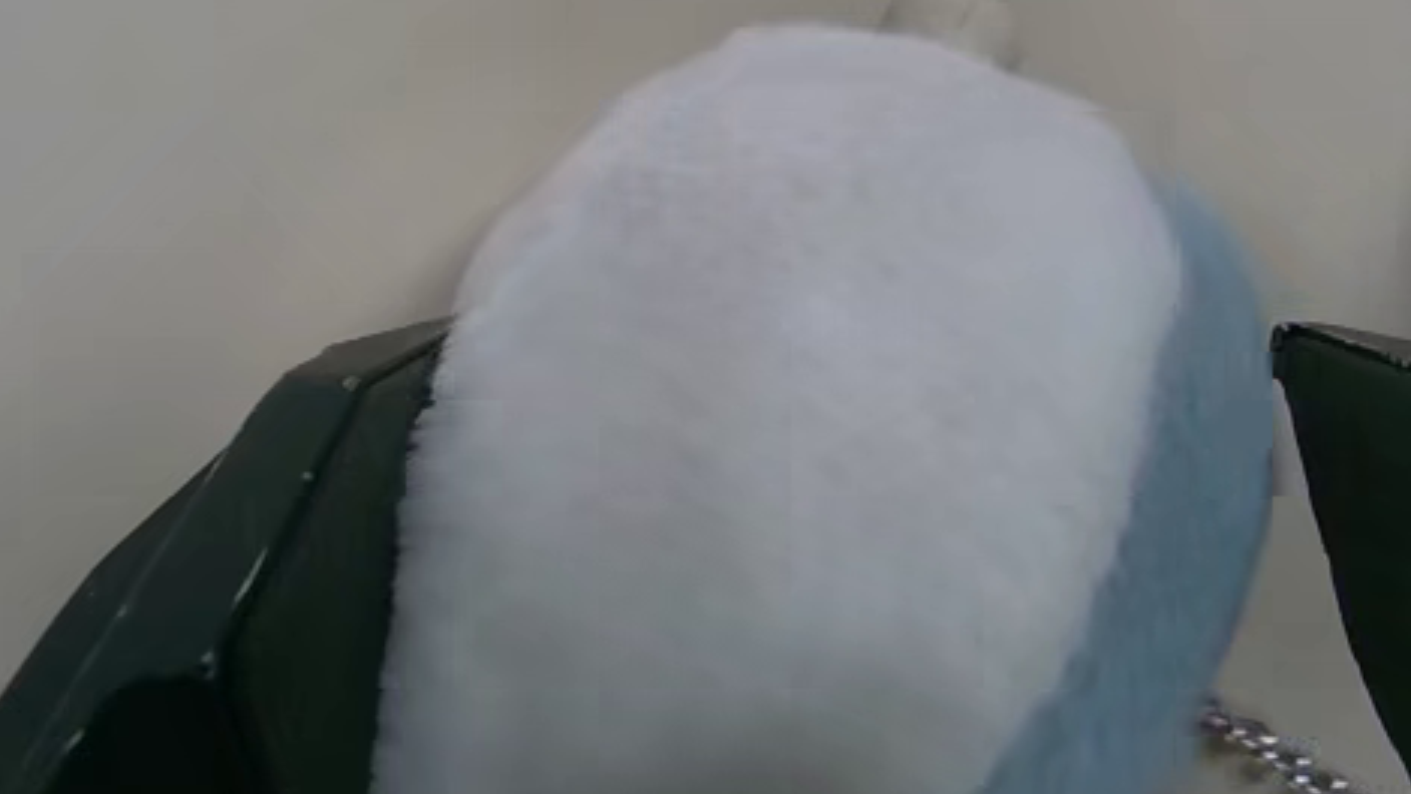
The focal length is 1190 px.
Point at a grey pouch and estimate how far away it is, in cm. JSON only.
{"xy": [792, 437], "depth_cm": 7.9}
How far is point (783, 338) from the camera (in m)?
0.081
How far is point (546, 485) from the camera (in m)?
0.079
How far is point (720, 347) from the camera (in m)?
0.081
